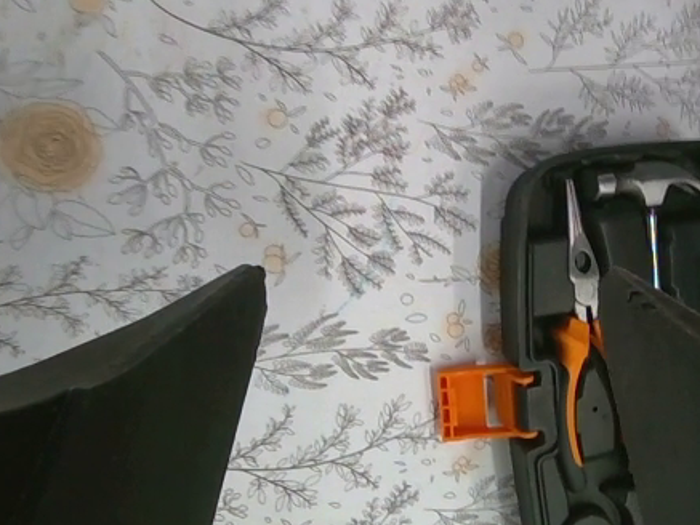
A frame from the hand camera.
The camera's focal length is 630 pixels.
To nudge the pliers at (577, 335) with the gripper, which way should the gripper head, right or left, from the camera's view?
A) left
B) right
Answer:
B
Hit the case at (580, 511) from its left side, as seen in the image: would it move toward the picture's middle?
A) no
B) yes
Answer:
A
